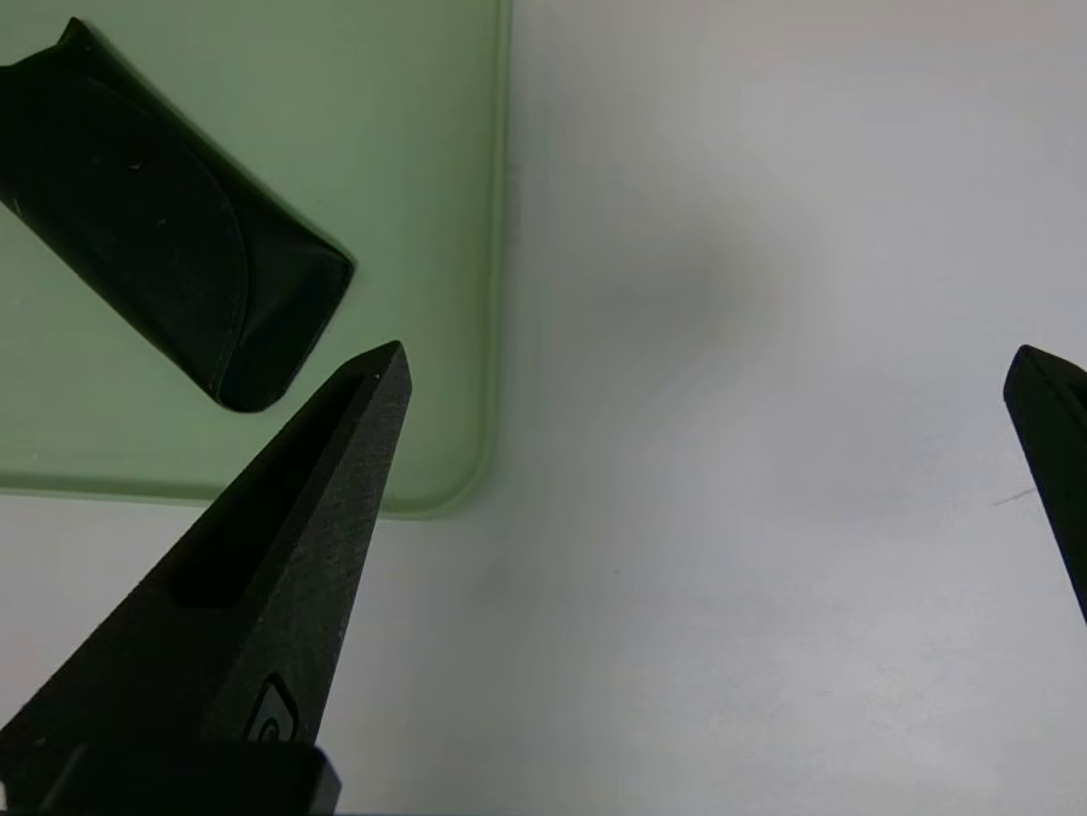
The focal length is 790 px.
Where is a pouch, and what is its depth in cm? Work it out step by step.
Location: (135, 221)
Edges: (73, 269), (199, 129)
Size in the image = √((199 − 73)² + (269 − 129)²) = 188 px
Actual size ≈ 7.1 cm
Depth = focal length × actual size / size in the image = 790 × 7.1 / 188 = 29.8 cm
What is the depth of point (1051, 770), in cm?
28.5
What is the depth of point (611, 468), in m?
0.306
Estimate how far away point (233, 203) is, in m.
0.293
